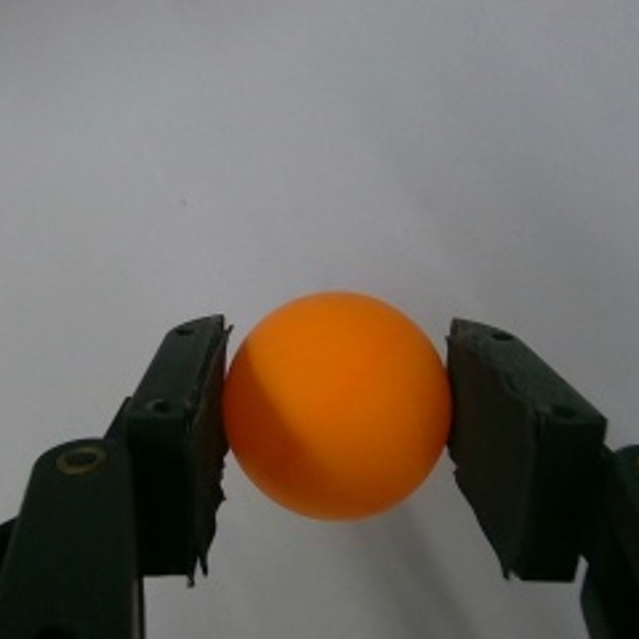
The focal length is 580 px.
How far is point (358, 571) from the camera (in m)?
0.145
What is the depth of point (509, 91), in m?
0.187
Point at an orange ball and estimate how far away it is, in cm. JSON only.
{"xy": [336, 382], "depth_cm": 8.2}
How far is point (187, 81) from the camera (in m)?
0.207
